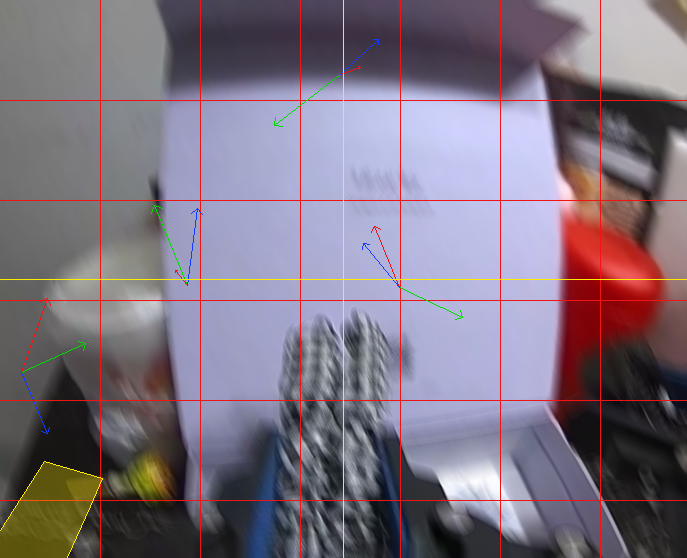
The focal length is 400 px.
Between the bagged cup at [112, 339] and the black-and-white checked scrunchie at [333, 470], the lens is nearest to the black-and-white checked scrunchie.
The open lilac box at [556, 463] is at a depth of 21 cm.
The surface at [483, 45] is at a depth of 20 cm.
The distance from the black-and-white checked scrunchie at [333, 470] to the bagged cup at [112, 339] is 14 cm.
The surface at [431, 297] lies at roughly 20 cm from the camera.
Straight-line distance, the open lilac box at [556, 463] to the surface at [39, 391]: 61 cm.
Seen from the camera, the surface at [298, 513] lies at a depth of 9 cm.
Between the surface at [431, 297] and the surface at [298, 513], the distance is 14 cm.
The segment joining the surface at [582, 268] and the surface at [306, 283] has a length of 16 cm.
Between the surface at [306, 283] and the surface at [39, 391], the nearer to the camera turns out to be the surface at [306, 283].
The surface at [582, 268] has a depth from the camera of 21 cm.
